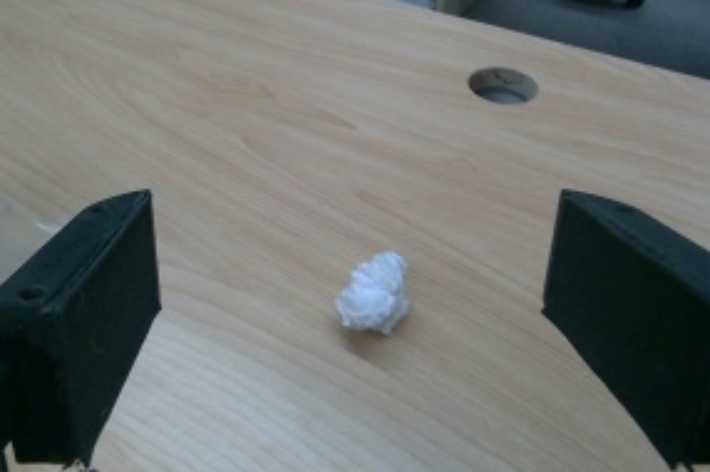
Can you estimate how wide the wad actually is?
28 mm
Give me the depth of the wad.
232 mm
